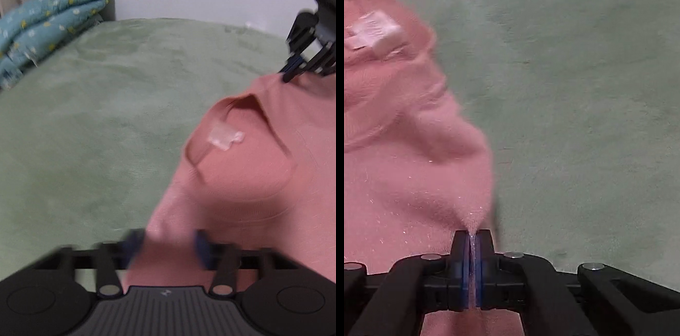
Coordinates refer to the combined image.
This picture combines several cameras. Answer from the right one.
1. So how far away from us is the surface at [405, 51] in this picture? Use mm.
Approx. 200 mm.
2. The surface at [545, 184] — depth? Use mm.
Approx. 210 mm.
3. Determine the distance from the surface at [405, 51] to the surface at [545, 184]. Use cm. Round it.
Approx. 11 cm.
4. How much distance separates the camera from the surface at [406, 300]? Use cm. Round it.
Approx. 7 cm.
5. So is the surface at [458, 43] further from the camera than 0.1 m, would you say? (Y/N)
Y.
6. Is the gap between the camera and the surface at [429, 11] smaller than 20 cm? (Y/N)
N.
